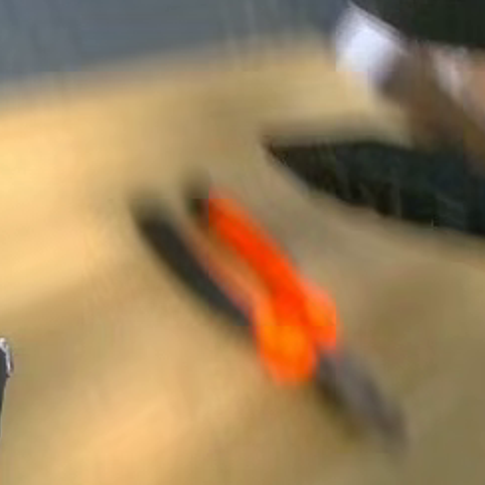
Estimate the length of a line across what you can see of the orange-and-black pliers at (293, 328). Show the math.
True span ≈ 13.5 cm
Opposite edges: (201, 232), (399, 438)
Span in the image = √((399 - 201)² + (438 - 232)²) = 286 px
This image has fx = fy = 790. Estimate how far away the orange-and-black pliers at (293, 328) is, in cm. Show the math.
Distance = focal length · true span / span in the image = 790 · 13.5 / 286 = 37.3 cm
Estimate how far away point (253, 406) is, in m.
0.332
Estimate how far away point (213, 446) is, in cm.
31.2
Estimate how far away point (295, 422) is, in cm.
33.7
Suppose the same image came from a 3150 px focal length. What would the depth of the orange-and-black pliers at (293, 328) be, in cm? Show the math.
Distance = focal length · true span / span in the image = 3150 · 13.5 / 286 = 148.7 cm
